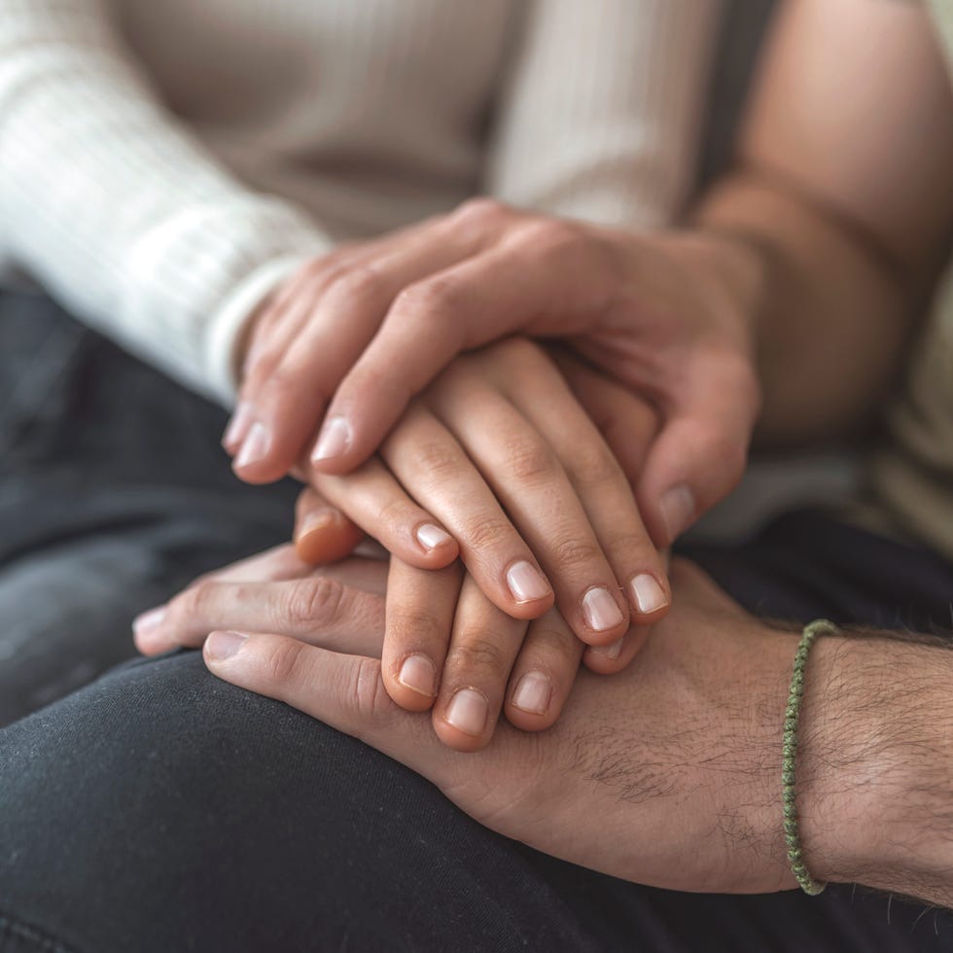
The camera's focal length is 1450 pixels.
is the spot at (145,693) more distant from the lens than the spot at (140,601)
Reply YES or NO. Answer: NO
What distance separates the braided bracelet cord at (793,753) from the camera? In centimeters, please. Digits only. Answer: 36
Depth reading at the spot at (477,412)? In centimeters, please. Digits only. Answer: 41
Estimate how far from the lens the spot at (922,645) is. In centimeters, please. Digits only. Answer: 38
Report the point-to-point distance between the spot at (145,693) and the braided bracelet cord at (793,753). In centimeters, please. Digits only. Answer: 16
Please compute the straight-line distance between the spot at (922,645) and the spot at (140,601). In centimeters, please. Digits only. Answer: 24
